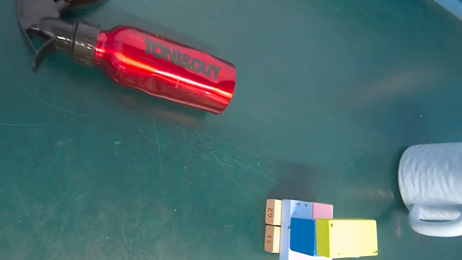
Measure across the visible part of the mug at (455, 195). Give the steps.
Actual size ≈ 10.7 cm
Edge pixels: (453, 143), (458, 235)
Apparent size = √((458 − 453)² + (235 − 143)²) = 92 px
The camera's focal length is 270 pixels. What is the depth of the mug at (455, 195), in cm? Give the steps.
Depth = focal length × actual size / apparent size = 270 × 10.7 / 92 = 31.4 cm
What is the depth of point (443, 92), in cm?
46.3
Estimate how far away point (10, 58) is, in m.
0.212
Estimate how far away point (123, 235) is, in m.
0.231
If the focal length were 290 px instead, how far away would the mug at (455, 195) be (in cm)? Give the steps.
Depth = focal length × actual size / apparent size = 290 × 10.7 / 92 = 33.7 cm
